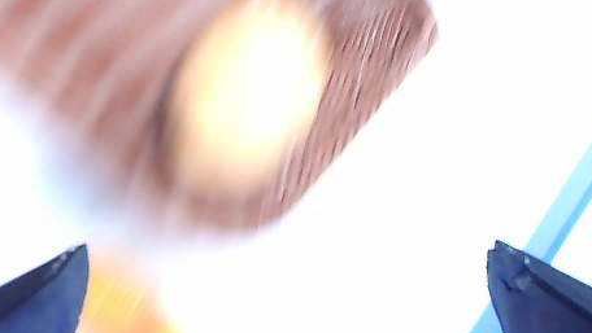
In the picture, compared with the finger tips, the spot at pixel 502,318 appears lower.
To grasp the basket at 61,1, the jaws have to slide left.
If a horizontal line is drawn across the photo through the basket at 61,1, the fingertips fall below it.
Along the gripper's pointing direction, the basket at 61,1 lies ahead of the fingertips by 19.7 centimeters.
